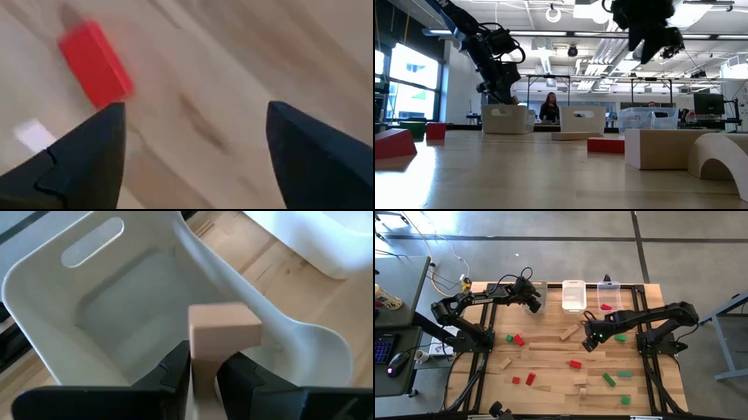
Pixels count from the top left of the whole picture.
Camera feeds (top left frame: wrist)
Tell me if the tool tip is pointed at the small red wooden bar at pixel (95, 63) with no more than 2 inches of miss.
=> no
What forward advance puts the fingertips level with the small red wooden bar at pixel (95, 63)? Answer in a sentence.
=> Along the tool axis, the small red wooden bar at pixel (95, 63) sits beyond the tool tip by 15.7 centimeters.
